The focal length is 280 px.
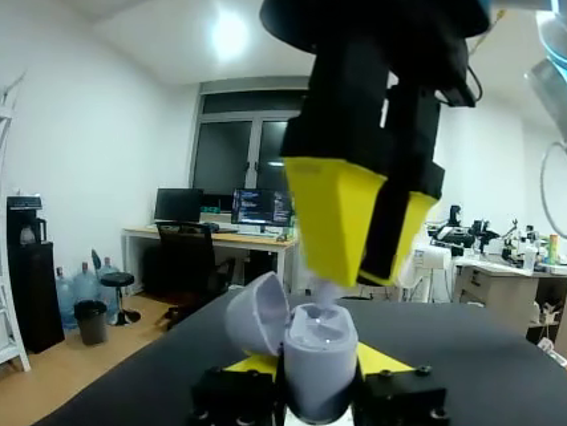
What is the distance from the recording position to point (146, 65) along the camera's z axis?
2508 mm

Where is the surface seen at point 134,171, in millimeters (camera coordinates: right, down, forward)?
(-1559, -454, 2610)

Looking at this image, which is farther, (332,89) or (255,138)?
(255,138)

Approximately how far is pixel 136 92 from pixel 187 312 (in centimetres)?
224.0

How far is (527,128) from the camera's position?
219.8 cm

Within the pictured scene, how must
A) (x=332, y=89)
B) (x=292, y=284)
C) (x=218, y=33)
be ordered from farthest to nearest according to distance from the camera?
(x=292, y=284), (x=218, y=33), (x=332, y=89)

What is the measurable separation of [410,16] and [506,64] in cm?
290.8

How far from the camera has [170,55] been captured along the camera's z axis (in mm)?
2393

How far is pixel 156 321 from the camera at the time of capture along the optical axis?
6.757 feet

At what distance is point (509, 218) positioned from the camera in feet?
7.451

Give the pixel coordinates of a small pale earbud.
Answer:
[327,300]

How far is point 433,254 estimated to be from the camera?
3.463 feet

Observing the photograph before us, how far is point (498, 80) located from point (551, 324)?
237.0 cm

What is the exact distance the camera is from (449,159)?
2516 millimetres

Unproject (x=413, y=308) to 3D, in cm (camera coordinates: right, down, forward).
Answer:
(31.5, 23.1, 60.0)

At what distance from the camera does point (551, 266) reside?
1089 millimetres

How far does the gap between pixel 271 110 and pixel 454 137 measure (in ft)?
6.923

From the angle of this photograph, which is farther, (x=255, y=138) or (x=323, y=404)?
(x=255, y=138)

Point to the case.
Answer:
[322, 345]
